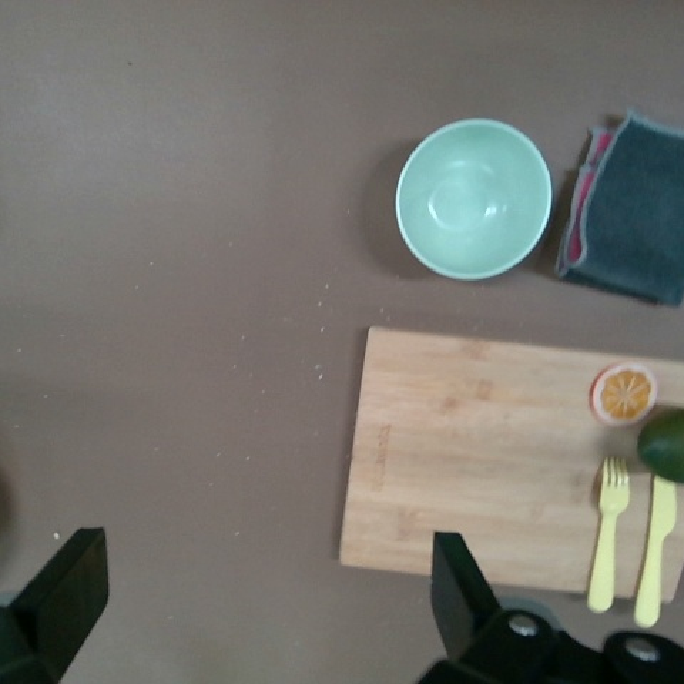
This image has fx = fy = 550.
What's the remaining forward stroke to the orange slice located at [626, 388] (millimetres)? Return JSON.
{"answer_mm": 322}
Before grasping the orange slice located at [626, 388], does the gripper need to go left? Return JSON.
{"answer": false}
